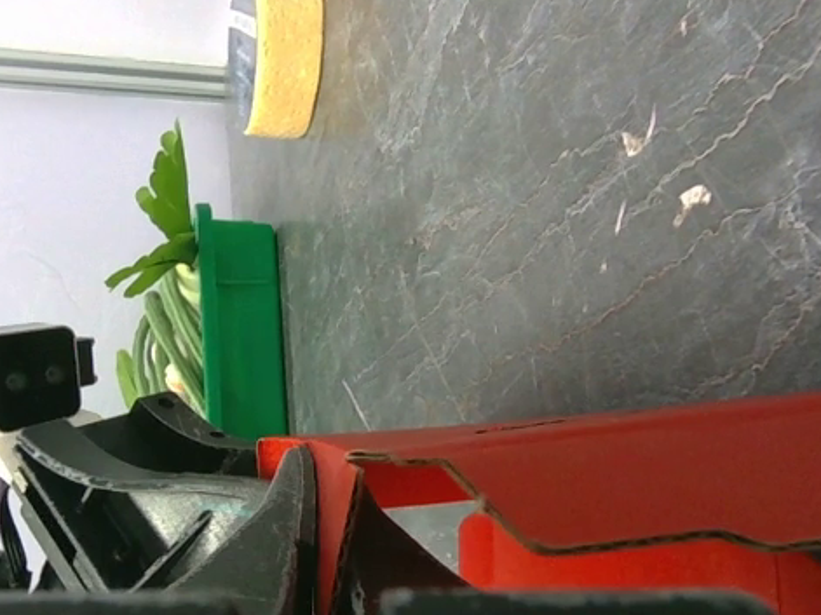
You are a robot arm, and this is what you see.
[INFO] the green tray near (x=239, y=272) lateral side: left
[INFO] the green tray near (x=239, y=272) distance along gripper axis (inches): 12.3
